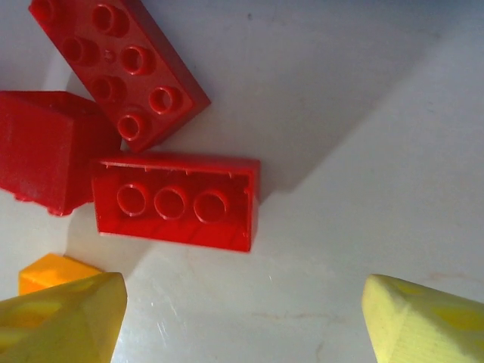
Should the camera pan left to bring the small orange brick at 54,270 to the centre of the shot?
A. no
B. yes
B.
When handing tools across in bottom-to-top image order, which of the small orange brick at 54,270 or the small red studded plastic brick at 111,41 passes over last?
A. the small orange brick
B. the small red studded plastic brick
B.
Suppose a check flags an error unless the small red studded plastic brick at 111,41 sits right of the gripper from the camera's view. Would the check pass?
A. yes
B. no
B.
